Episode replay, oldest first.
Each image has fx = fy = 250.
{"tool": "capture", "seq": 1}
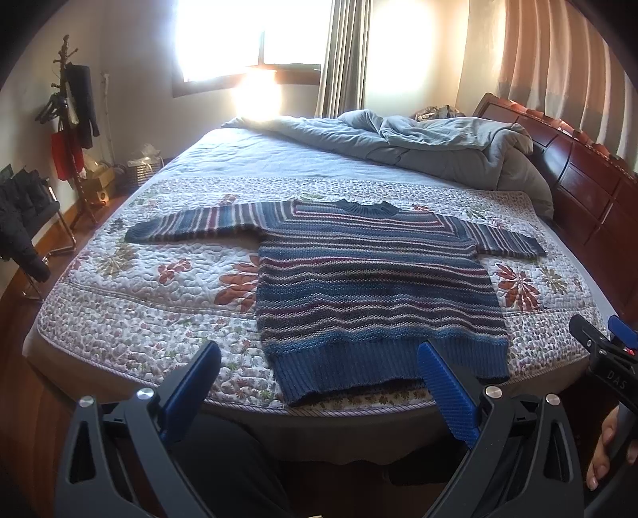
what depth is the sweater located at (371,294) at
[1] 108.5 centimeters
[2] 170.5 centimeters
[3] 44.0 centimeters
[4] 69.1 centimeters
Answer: 3
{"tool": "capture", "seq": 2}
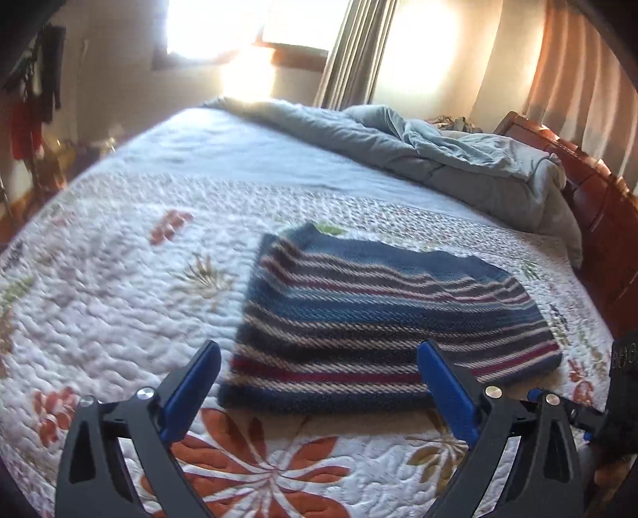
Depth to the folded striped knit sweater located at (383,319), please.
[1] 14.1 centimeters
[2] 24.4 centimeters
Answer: 2
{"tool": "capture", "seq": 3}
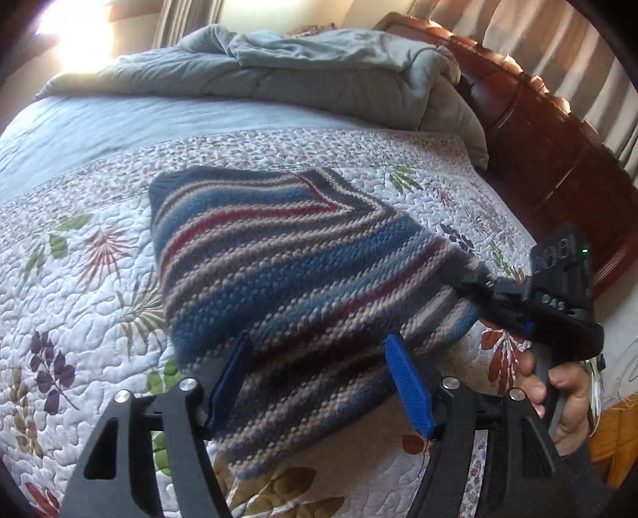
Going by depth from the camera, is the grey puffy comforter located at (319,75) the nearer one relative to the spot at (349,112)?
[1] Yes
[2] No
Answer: 1
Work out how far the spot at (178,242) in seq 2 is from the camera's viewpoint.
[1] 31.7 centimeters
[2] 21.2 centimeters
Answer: 1
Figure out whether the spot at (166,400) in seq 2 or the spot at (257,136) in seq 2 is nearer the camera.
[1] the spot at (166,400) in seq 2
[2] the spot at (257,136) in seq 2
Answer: 1
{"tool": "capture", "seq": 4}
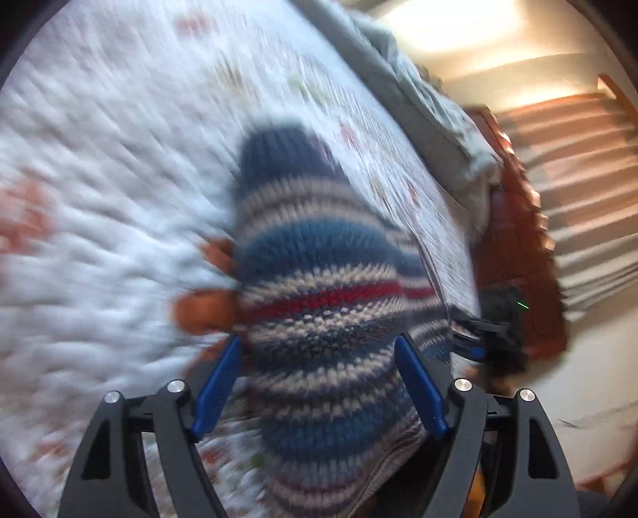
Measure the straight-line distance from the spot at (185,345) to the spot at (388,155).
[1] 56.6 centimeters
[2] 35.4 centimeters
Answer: 1
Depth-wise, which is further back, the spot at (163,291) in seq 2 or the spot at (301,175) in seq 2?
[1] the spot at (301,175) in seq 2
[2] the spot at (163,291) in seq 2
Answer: 1
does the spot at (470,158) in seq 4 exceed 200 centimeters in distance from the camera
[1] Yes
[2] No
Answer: 2
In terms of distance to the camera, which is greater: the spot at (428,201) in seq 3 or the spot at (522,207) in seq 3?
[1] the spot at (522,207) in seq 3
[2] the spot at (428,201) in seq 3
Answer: 1
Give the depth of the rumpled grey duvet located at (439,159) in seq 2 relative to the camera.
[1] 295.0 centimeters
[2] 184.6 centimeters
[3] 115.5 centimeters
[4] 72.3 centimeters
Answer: 4
